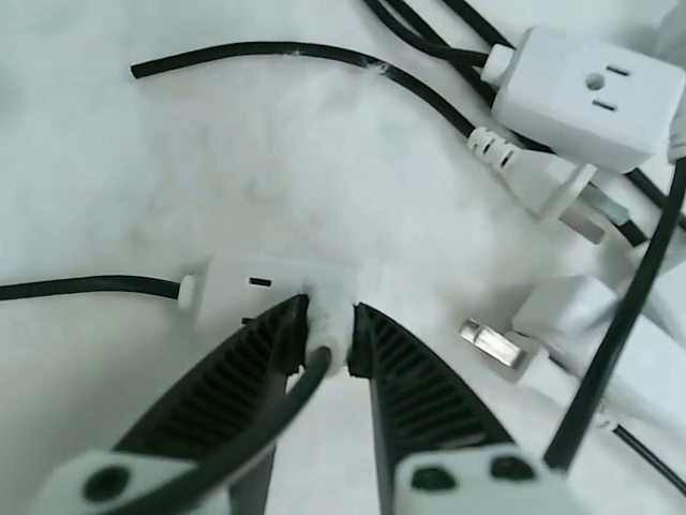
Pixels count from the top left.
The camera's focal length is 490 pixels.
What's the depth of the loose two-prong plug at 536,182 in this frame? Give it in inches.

roughly 6.0 in

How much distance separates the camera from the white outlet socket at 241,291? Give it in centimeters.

roughly 14.7 cm

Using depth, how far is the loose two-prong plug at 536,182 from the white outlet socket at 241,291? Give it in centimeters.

roughly 9.7 cm

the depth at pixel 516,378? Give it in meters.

roughly 0.140 m

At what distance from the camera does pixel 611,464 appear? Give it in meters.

roughly 0.154 m

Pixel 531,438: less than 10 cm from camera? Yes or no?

no

